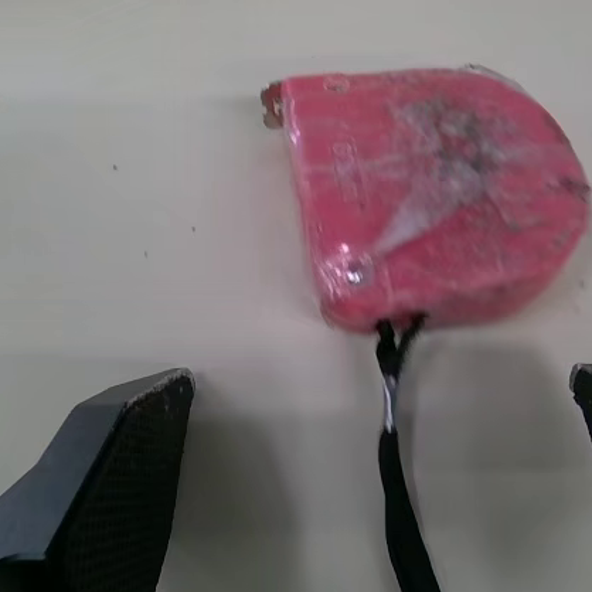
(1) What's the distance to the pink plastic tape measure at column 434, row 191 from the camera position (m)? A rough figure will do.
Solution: 0.10 metres
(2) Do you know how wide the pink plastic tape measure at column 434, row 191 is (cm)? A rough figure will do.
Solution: 6 centimetres
